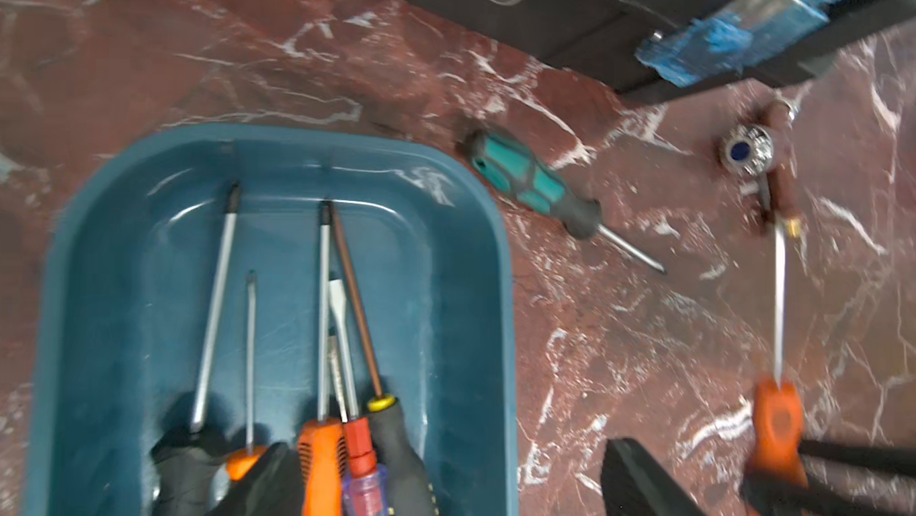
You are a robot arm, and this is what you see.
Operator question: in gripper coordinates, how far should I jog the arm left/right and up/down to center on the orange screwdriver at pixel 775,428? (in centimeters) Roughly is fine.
14 cm to the right, 8 cm down

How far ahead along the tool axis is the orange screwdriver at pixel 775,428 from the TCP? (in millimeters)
~72 mm

